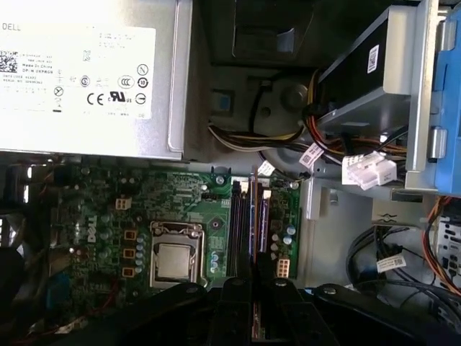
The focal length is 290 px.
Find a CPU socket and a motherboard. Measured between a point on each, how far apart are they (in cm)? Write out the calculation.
CPU socket: pixel (178, 241), depth ≈ 27.6 cm
Motherboard: pixel (138, 232), depth ≈ 27.9 cm
Offset across the image ≈ 4.0 cm
Depth offset = 27.9 − 27.6 = 0.3 cm
Straight-line distance = √(offset across the image² + depth offset²) = √(4.0² + 0.3²) = 4.0 cm
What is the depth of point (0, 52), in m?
0.13
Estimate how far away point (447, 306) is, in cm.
26.8
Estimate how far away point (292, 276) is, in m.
0.28
